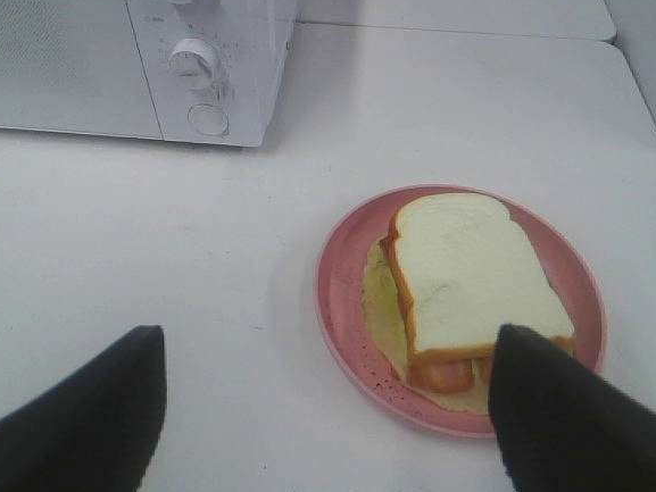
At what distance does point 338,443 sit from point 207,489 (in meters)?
0.09

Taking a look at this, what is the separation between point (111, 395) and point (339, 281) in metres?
0.35

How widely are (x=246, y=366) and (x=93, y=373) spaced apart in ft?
1.05

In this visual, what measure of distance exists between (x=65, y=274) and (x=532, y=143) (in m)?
0.44

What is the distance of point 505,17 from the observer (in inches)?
27.54

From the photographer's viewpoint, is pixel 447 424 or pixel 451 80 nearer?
pixel 447 424

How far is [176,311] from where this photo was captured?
0.43 metres

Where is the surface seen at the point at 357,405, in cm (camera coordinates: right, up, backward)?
(2.0, -10.8, -39.2)

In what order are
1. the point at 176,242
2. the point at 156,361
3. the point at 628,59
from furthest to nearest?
the point at 628,59 → the point at 176,242 → the point at 156,361

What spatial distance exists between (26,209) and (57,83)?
0.367 feet

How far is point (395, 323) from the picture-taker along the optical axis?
0.40m

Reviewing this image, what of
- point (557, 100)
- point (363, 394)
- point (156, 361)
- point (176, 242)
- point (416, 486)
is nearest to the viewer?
point (156, 361)

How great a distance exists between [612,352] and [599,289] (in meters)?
0.06

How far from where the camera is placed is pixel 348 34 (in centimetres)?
67.1

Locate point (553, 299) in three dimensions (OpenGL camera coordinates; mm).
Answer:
(153, -36, -389)

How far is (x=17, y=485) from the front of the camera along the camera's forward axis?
6.6cm

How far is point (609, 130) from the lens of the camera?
22.68 inches

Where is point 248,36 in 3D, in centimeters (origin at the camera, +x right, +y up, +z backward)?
(-6.1, 16.1, -43.2)

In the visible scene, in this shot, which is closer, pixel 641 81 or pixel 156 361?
pixel 156 361

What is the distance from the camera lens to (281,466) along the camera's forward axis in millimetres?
368

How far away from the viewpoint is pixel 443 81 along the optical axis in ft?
2.03

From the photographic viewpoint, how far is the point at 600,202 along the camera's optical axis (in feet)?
1.69

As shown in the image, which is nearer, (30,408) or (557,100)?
(30,408)
